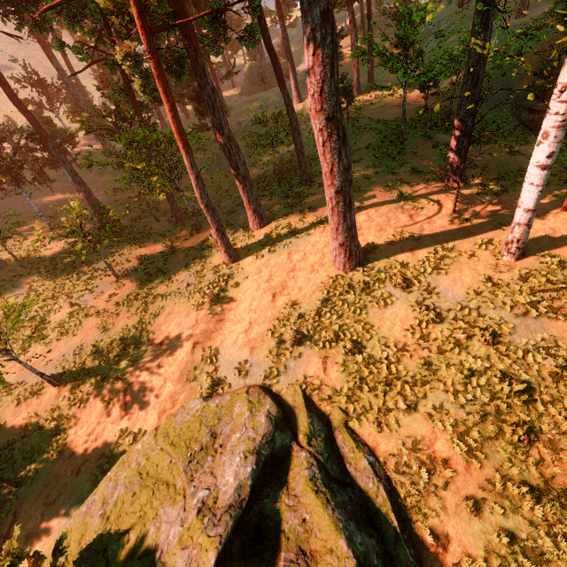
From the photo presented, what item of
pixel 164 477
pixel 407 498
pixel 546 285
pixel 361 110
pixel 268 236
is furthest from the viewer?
pixel 361 110

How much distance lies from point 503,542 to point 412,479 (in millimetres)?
1904

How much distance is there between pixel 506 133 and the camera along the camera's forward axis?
19625 mm

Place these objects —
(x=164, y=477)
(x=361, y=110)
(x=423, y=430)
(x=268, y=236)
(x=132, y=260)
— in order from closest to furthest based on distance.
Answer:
(x=164, y=477) → (x=423, y=430) → (x=268, y=236) → (x=132, y=260) → (x=361, y=110)

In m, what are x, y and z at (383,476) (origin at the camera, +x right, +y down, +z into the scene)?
(2.58, 4.98, 7.33)

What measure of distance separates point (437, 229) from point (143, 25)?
14713mm

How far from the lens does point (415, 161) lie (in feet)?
63.1

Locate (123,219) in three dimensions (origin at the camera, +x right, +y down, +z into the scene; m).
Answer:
(-15.30, -6.15, 27.12)

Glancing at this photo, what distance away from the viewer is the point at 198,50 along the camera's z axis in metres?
12.6

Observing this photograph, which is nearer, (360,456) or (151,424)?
(360,456)

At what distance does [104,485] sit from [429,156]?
77.0ft

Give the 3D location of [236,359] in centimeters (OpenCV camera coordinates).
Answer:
(-194, 311, 1162)

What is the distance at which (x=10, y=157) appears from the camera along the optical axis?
21141 mm

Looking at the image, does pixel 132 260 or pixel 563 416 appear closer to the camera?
pixel 563 416

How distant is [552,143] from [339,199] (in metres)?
6.48

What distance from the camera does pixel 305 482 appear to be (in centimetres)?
669

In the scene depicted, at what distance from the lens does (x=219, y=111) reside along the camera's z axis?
13.9 m

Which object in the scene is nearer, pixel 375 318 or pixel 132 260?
pixel 375 318

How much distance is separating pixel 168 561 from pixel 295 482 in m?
2.90

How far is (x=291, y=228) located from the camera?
16.6m

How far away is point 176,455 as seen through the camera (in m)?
8.00

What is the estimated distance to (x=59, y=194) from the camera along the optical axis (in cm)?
3331

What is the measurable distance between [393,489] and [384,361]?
3.74m
